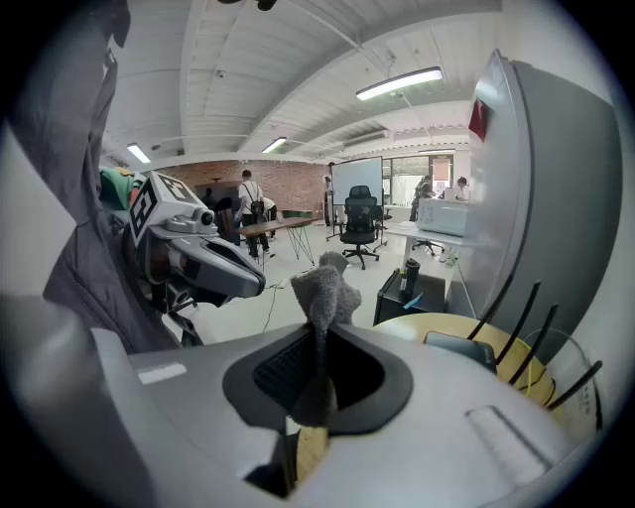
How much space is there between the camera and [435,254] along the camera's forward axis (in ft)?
7.600

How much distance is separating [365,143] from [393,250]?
10.974ft

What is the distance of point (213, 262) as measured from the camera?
11.9 centimetres

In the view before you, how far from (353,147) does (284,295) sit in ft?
15.246

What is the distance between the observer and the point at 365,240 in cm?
211.7

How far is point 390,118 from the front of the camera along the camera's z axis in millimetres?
2592

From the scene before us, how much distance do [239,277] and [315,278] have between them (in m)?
0.070

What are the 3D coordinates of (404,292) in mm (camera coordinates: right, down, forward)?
(517, 247, 821)

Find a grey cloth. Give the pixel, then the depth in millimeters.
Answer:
(322, 289), 106 millimeters

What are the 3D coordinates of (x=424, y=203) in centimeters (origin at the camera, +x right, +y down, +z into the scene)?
(78.6, -35.5, 96.0)

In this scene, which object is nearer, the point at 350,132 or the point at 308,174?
the point at 350,132

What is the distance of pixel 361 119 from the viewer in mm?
2624

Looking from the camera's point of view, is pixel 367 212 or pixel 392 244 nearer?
pixel 367 212

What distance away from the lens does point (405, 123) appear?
8.838 feet

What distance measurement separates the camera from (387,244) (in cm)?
297.4

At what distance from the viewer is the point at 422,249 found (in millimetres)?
2562

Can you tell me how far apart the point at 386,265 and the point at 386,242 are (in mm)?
993
